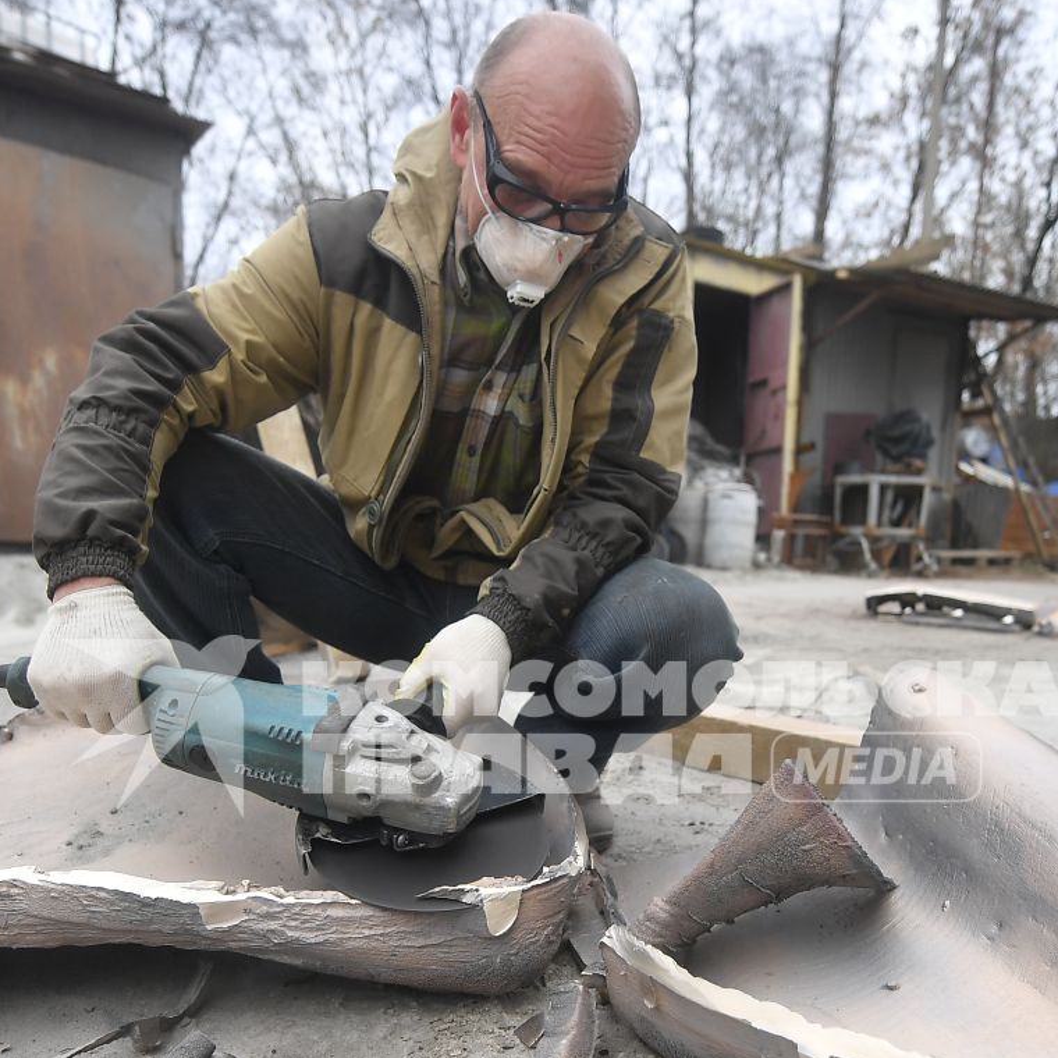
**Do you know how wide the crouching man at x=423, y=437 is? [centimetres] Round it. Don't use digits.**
Eighty-two centimetres.

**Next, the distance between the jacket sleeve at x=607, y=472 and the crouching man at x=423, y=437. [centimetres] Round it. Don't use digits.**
Twenty-one centimetres.

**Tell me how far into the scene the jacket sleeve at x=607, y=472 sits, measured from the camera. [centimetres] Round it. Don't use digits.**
One hundred fifty-three centimetres.

